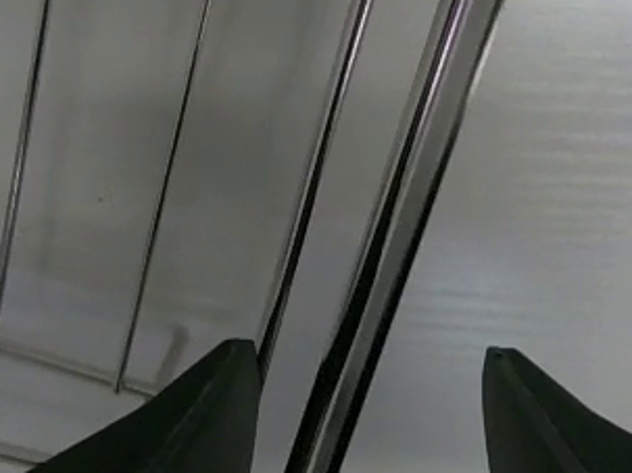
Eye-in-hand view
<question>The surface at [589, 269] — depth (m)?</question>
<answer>0.192</answer>
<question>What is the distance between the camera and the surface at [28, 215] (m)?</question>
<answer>0.203</answer>
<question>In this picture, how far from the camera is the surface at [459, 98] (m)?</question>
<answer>0.183</answer>
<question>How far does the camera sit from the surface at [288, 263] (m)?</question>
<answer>0.199</answer>
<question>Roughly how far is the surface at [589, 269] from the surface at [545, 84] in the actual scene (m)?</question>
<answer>0.046</answer>
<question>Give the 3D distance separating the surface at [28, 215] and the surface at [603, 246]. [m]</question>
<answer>0.138</answer>
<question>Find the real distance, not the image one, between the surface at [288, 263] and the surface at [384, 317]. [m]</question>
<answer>0.027</answer>
